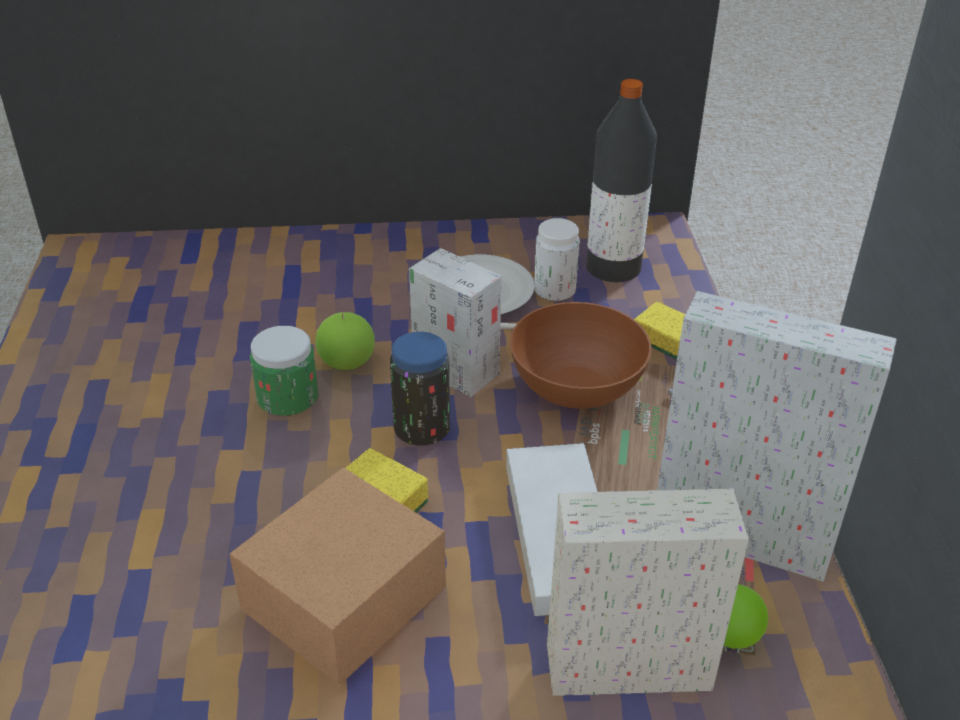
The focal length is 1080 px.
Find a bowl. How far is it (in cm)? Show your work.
Location: (580, 353)
Endpoints: (512, 355), (650, 355)
Apparent size = 650 - 512 = 138 px
Real size ≈ 18.6 cm
Depth = focal length * real size / apparent size = 1080 * 18.6 / 138 = 145.6 cm
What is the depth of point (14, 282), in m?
2.87
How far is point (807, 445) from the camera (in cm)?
112.6
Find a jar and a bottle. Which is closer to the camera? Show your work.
Jar: at (420, 388), depth ≈ 133.3 cm
Bottle: at (621, 188), depth ≈ 159.2 cm
Compare the depths: 133.3 < 159.2
Closer to the camera: jar
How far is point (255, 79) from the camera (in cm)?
165.4
